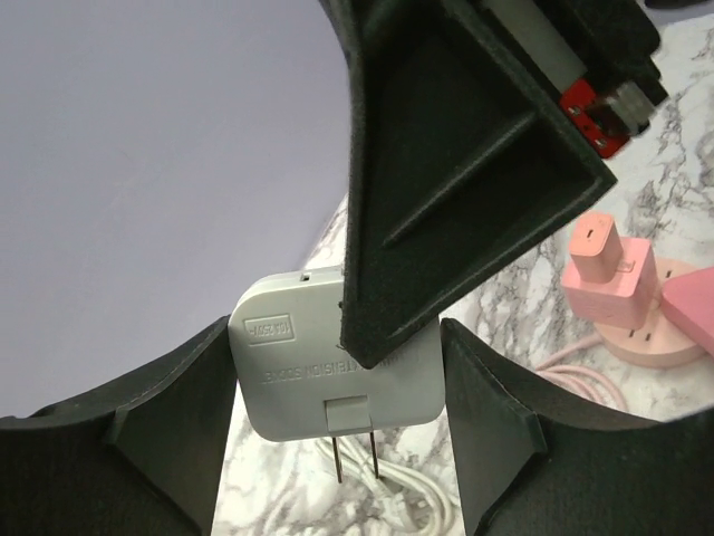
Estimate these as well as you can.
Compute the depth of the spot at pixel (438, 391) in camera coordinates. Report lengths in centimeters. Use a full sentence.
In this image, the depth of the spot at pixel (438, 391) is roughly 13.7 cm.
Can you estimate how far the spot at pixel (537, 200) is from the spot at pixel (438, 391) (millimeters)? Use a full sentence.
The straight-line distance between the spot at pixel (438, 391) and the spot at pixel (537, 200) is 64 mm.
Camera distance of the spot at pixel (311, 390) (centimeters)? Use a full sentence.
The spot at pixel (311, 390) appears at a camera distance of 13.6 cm.
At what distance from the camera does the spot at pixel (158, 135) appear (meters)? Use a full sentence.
The camera is separated from the spot at pixel (158, 135) by 0.598 m.
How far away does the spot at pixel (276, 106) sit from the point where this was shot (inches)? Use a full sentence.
The camera is separated from the spot at pixel (276, 106) by 28.6 in.
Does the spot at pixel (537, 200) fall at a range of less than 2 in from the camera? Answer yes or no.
No
